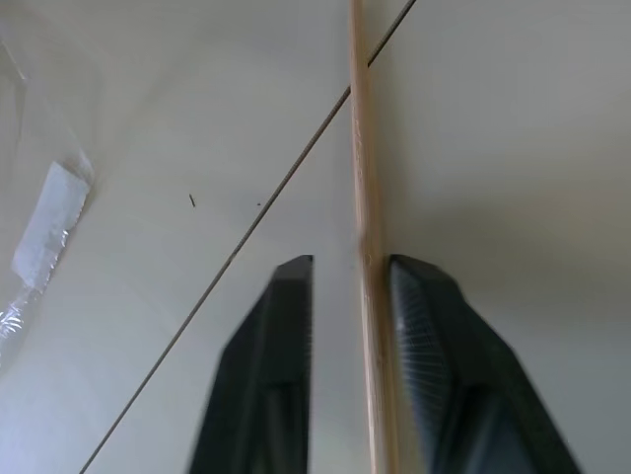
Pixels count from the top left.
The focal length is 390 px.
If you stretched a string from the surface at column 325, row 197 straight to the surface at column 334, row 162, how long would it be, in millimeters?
Roughly 10 millimetres.
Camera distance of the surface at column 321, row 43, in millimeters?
Roughly 112 millimetres.
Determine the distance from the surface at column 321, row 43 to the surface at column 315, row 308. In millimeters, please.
Roughly 76 millimetres.
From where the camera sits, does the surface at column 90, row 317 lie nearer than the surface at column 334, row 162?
No.
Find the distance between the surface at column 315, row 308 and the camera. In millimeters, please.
Roughly 109 millimetres.
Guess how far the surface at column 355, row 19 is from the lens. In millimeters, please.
Roughly 109 millimetres.
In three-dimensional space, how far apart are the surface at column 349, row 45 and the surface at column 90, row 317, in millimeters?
Roughly 133 millimetres.
